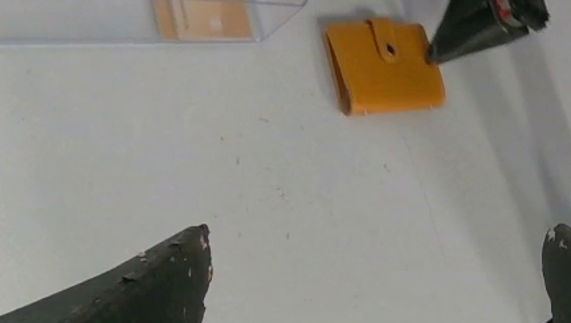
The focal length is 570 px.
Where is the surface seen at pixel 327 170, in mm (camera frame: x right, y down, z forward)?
(33, 6, 431)

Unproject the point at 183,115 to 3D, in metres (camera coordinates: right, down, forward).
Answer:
(-0.064, -0.030, 0.388)

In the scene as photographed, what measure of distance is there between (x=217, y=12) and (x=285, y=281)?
192 mm

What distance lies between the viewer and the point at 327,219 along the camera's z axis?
420mm

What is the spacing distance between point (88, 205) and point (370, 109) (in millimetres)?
214

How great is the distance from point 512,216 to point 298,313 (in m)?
0.24

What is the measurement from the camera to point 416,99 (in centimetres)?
47.0

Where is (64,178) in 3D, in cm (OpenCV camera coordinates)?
(-12.2, 0.9, 34.6)

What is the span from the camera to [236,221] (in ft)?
1.27

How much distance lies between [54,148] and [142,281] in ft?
0.85

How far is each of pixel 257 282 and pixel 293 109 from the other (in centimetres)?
13.0

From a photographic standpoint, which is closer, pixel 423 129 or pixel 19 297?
pixel 19 297

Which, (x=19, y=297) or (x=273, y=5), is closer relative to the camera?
(x=19, y=297)

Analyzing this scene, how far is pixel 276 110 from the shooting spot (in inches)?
16.60

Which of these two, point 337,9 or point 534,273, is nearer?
point 337,9

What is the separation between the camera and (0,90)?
13.48 inches

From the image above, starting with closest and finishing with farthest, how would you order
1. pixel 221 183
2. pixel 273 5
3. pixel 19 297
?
pixel 19 297 < pixel 221 183 < pixel 273 5

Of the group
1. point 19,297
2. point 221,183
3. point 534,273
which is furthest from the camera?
point 534,273

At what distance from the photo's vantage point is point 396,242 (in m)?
0.44

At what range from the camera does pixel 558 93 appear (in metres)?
0.60

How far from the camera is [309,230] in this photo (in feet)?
1.35

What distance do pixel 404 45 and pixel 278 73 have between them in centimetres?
12.2

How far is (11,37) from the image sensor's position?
0.35 m
